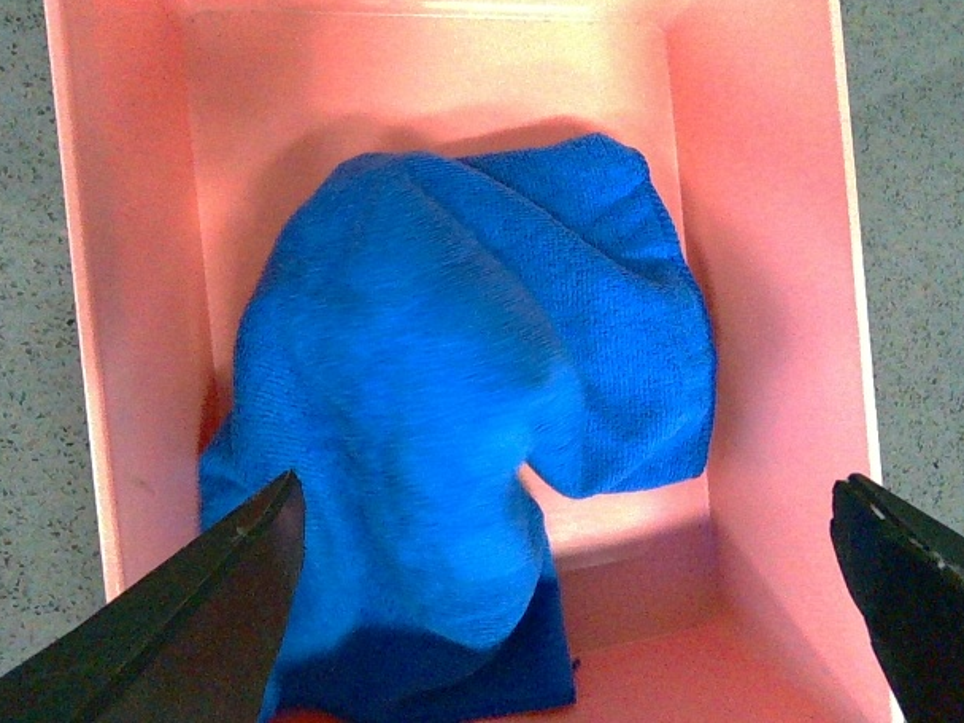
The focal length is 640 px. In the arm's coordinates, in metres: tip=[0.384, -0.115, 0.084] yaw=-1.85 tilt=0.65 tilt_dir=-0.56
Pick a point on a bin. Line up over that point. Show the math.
Bin: at (216, 83)
Where the gripper would land: (458, 449)
Gap right in the image: about -0.095 m
Gap up in the image: about 0.144 m
Image right, in the arm's axes = (cos(yaw), sin(yaw)) = (cos(-1.85), sin(-1.85)) = (-0.276, -0.961)
Image up, in the arm's axes = (-sin(yaw), cos(yaw)) = (0.961, -0.276)
Move = gap right * image right + gap up * image up = -0.095 * (-0.276, -0.961) + 0.144 * (0.961, -0.276) = (0.165, 0.052) m
Goal = tip + move = (0.384, -0.115) + (0.165, 0.052) = (0.549, -0.063) m
Length of the move = sqrt(0.165^2 + 0.052^2) = 0.173 m
Lined up to begin with (within 0.02 m)? 0.173 >= 0.02, so no
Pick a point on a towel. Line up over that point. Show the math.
Towel: at (458, 321)
Where the gripper would land: (458, 449)
Gap right in the image: about -0.001 m
Gap up in the image: about 0.040 m
Image right, in the arm's axes = (cos(yaw), sin(yaw)) = (cos(-1.85), sin(-1.85)) = (-0.276, -0.961)
Image up, in the arm's axes = (-sin(yaw), cos(yaw)) = (0.961, -0.276)
Move = gap right * image right + gap up * image up = -0.001 * (-0.276, -0.961) + 0.040 * (0.961, -0.276) = (0.039, -0.010) m
Goal = tip + move = (0.384, -0.115) + (0.039, -0.010) = (0.423, -0.125) m
Length of the move = sqrt(0.039^2 + (-0.010)^2) = 0.040 m
Lined up to begin with (within 0.02 m)? 0.040 >= 0.02, so no
